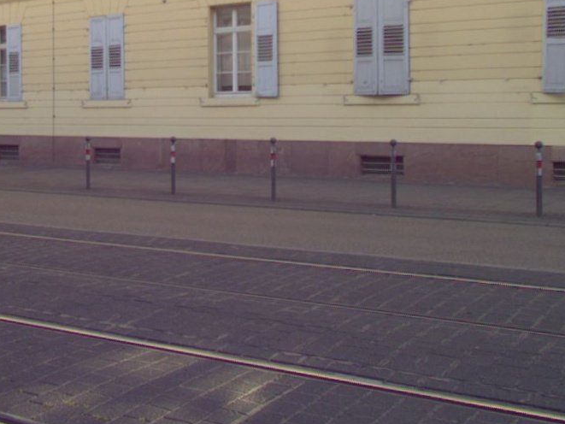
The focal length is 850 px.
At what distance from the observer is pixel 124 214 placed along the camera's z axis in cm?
1284

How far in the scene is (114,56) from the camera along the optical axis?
20.1 metres

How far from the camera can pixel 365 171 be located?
1752 centimetres

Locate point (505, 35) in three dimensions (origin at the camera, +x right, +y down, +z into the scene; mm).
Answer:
(3885, -3062, 15904)

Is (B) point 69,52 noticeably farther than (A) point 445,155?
Yes

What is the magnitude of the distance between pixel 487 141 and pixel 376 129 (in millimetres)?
2075

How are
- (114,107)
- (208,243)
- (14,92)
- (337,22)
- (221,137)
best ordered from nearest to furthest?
(208,243) → (337,22) → (221,137) → (114,107) → (14,92)

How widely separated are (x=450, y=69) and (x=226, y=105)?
191 inches

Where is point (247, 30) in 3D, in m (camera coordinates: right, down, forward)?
(-0.75, -3.83, 18.59)

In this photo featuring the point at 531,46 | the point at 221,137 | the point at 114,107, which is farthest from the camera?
the point at 114,107

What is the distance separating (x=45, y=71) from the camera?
21.3 meters

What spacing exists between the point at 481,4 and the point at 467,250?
7704 millimetres

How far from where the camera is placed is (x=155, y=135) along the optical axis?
19768 millimetres

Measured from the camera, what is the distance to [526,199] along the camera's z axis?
1434 centimetres

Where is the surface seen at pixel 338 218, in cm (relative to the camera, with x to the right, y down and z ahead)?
(74, 8, 1244)

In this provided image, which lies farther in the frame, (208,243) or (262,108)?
(262,108)

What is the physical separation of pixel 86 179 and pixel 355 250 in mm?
10312

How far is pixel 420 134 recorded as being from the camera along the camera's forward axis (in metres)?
16.8

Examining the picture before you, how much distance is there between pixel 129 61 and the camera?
19.9 m

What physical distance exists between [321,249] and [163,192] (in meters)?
6.84

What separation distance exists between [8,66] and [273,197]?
36.1 ft

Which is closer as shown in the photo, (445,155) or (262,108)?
(445,155)

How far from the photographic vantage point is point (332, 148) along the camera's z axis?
17656 mm
